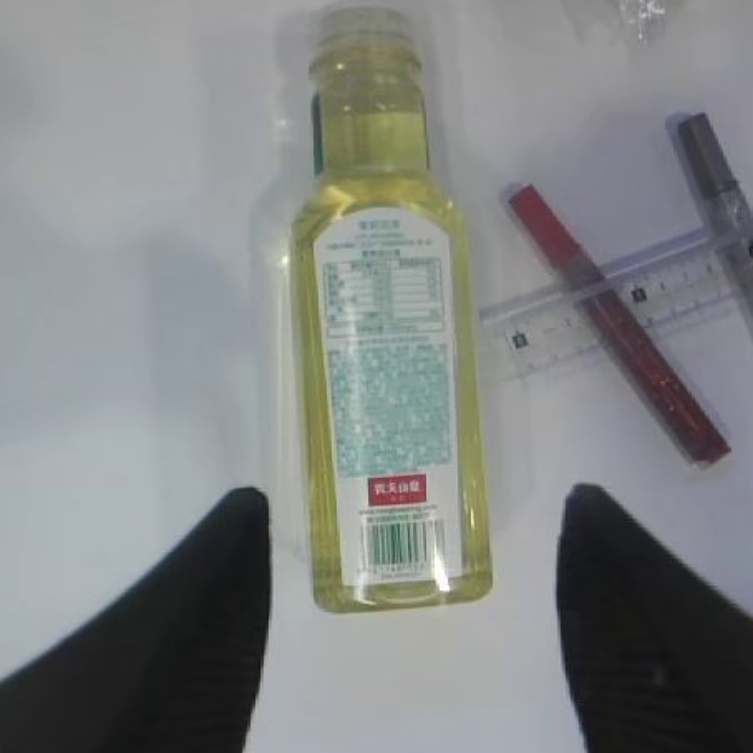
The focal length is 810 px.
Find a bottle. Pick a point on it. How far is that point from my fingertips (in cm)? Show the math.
Where the fingertips would meet: pixel (416, 542), depth ≈ 12.0 cm
Bottle: pixel (383, 301), depth ≈ 25.8 cm
Ahead = object depth − fingertip depth = 25.8 − 12.0 = 13.8 cm
Right of the fingertips ≈ -0.8 cm
Down from the fingertips ≈ -4.0 cm
Straight-line distance = √(ahead² + right² + down²) = √(13.8² + (-0.8)² + (-4.0)²) = 14.4 cm
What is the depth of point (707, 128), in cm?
32.8
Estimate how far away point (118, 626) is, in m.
0.081
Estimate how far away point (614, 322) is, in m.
0.315
